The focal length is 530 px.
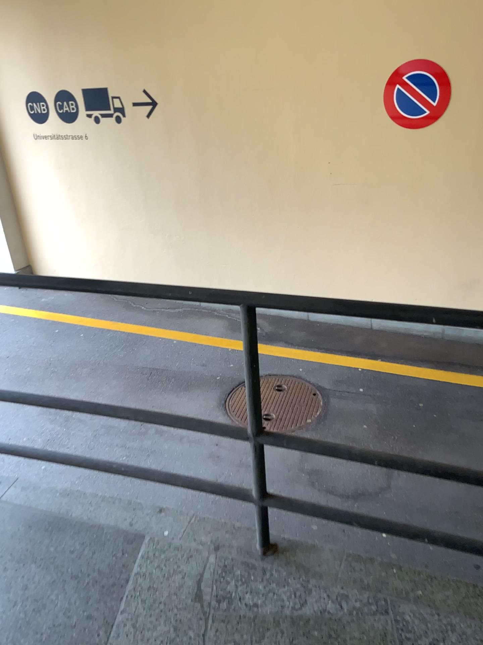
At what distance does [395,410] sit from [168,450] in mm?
1660

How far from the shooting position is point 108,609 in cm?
160

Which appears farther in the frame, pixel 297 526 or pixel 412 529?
pixel 297 526

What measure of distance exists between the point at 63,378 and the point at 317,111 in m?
3.14

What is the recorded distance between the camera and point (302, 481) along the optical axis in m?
3.14

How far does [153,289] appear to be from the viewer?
58.2 inches

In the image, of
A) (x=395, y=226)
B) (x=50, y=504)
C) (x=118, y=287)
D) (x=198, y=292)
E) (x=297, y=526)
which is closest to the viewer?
(x=198, y=292)

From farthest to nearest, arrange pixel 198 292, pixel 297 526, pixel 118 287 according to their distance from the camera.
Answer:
pixel 297 526, pixel 118 287, pixel 198 292

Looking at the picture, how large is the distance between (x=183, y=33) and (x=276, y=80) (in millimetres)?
954

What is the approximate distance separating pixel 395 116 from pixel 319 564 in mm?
3523

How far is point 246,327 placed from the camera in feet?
4.50

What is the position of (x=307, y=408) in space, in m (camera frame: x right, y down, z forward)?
(0.50, 0.69, 3.98)

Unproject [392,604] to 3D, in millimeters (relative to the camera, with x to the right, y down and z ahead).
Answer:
(448, 851, 1566)

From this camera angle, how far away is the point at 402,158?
4.32 meters

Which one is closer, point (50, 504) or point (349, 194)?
point (50, 504)

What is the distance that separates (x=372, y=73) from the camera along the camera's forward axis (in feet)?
13.6

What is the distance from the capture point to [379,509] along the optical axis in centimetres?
304

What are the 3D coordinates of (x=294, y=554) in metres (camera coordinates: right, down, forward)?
(0.18, 0.79, 1.77)

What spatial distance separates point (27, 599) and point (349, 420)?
8.44 ft

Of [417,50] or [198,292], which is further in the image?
[417,50]

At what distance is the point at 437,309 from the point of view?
1.29 m

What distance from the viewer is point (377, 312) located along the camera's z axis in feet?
4.22

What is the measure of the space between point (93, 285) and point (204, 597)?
3.31 feet
